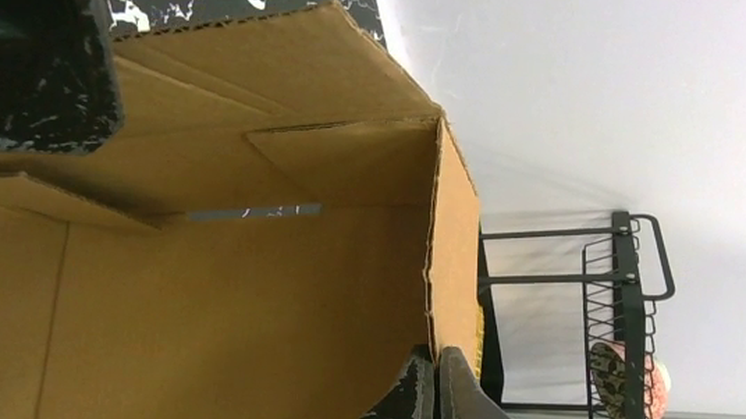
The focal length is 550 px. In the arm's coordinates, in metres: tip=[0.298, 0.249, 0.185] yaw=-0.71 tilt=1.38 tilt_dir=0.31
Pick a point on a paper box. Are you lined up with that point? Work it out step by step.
Paper box: pixel (153, 325)
Where the gripper would land if it went straight down: (32, 355)
Gap right in the picture ≈ 0.016 m
Gap up in the picture ≈ 0.011 m
Picture right, in the arm's axes = (cos(yaw), sin(yaw)) = (cos(-0.71), sin(-0.71)) = (0.758, -0.652)
Picture up, in the arm's axes = (-sin(yaw), cos(yaw)) = (0.652, 0.758)
Move = gap right · picture right + gap up · picture up = 0.016 · (0.758, -0.652) + 0.011 · (0.652, 0.758) = (0.019, -0.002) m
New position = tip + move = (0.298, 0.249) + (0.019, -0.002) = (0.317, 0.247) m
Length of the move = √(0.019² + (-0.002)²) = 0.019 m
Lined up (within 0.02 m)? 0.019 < 0.02, so yes
